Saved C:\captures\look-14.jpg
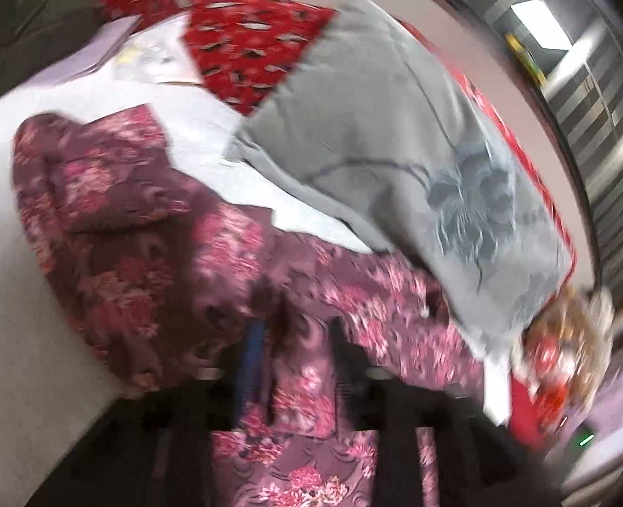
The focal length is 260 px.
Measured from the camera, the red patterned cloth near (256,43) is 30.8 centimetres away.
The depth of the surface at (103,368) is 9.7 centimetres.
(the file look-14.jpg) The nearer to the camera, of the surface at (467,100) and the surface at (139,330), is the surface at (139,330).
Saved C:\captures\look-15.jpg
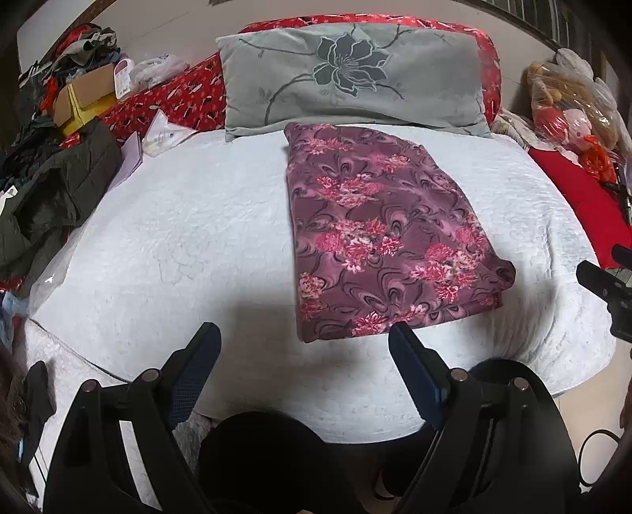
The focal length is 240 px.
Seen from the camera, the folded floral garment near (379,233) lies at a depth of 21.2 centimetres.
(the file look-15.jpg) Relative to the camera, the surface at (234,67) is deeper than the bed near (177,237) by 9.2 centimetres.
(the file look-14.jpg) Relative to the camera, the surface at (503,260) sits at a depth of 33.3 centimetres.
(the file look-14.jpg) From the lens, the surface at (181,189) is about 16.6 centimetres away.
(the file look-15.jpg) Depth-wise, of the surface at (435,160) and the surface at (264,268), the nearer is the surface at (264,268).
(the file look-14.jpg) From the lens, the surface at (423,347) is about 25.6 centimetres away.
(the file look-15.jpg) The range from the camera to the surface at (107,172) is 44.8 centimetres.
